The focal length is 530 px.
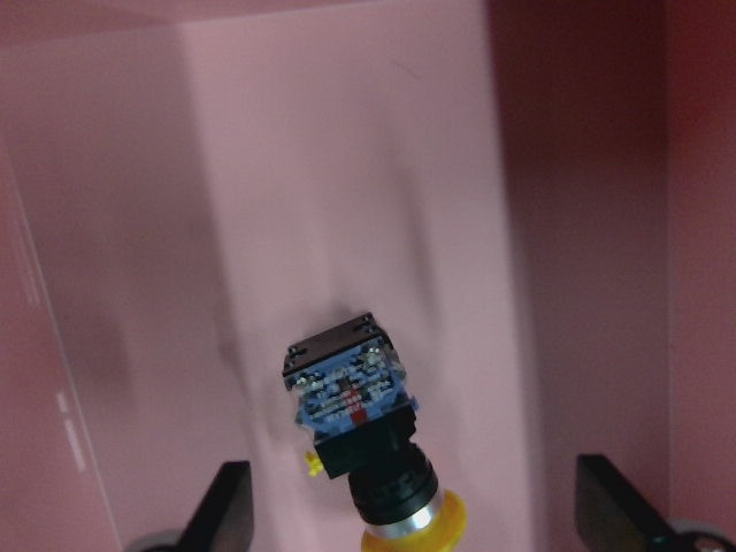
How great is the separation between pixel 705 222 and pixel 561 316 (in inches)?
2.22

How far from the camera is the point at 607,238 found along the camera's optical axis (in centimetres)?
19.1

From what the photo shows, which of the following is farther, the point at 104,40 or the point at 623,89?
the point at 623,89

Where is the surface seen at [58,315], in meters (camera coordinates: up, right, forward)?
(-0.012, -0.101, 0.172)

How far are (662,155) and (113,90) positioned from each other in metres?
0.18

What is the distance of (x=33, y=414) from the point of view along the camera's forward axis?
162mm

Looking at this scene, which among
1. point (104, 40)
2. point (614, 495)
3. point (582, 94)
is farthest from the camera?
point (582, 94)

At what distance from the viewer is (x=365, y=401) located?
16.3 cm

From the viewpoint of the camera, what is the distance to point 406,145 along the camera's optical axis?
176 mm

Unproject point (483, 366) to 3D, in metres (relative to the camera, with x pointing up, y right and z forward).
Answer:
(-0.032, 0.042, 0.196)

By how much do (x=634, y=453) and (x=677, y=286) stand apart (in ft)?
0.23

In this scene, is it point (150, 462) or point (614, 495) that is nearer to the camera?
point (614, 495)

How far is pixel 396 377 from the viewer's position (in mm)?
162

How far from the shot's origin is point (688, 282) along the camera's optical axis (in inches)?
7.53

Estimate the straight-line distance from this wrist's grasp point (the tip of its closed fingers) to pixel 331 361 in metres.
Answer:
0.04

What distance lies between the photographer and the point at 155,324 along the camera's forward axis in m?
0.18

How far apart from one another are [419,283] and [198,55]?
0.10m

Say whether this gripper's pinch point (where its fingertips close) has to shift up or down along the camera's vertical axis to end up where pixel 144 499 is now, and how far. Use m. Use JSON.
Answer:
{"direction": "down", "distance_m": 0.021}

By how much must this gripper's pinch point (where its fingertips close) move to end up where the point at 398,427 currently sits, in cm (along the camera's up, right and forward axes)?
(1.2, -0.3, 0.5)

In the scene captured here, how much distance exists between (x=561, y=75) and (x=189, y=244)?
135 millimetres

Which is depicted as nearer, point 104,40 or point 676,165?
point 104,40

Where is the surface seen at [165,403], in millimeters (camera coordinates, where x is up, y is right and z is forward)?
(-43, -70, 183)

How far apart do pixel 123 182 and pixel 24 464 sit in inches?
3.47

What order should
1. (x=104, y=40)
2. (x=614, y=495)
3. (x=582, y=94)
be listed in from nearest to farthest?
(x=614, y=495)
(x=104, y=40)
(x=582, y=94)

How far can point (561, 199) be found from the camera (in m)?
0.19

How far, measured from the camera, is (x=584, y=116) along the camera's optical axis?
0.592 ft

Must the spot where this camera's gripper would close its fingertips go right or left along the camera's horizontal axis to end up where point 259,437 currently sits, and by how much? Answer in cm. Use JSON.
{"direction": "left", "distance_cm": 5.2}
